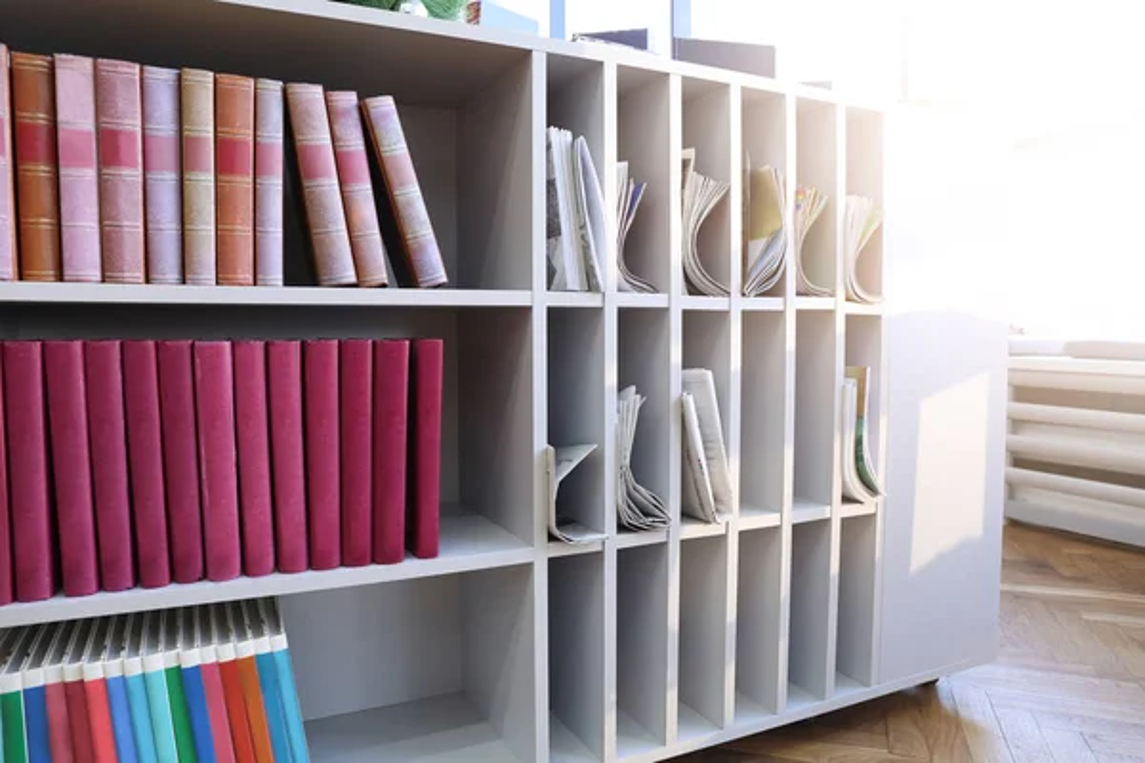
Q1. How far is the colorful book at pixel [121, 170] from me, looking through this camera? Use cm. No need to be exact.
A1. roughly 135 centimeters

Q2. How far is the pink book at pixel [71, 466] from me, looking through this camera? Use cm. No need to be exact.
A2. roughly 136 centimeters

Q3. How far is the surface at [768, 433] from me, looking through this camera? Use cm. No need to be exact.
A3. roughly 184 centimeters

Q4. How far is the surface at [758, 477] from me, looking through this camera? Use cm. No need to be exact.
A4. roughly 187 centimeters

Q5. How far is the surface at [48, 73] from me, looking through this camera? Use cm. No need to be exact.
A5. roughly 133 centimeters

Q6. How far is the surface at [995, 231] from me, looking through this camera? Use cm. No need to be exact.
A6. roughly 200 centimeters

